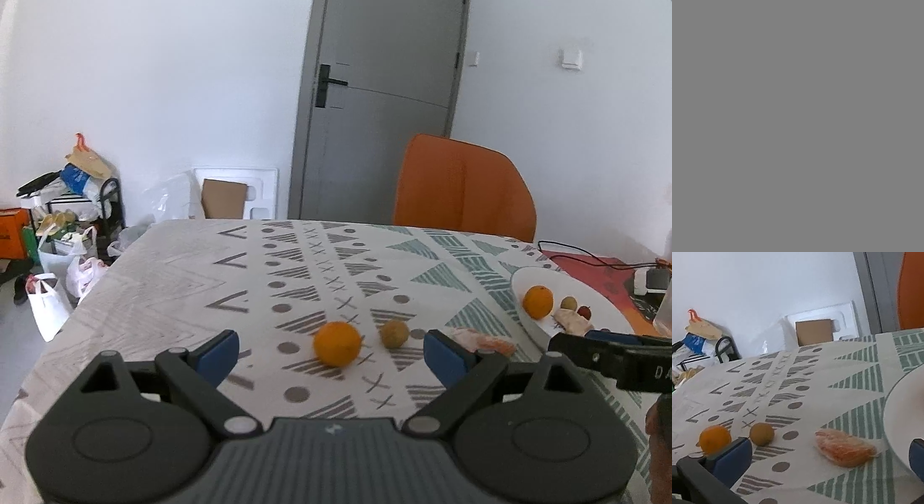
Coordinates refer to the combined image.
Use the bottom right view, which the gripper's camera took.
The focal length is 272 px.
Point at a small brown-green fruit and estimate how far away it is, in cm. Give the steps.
Location: (761, 433)
Edge pixels: (753, 425), (771, 442)
Span in the image = √((771 - 753)² + (442 - 425)²) = 25 px
Actual span ≈ 2.8 cm
Depth = focal length × actual span / span in the image = 272 × 2.8 / 25 = 30.5 cm
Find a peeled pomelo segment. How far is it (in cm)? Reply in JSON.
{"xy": [844, 452], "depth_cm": 23.2}
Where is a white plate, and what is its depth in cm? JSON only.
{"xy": [912, 426], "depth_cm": 22.9}
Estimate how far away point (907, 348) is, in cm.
40.4
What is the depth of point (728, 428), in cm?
33.1
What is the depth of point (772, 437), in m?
0.29
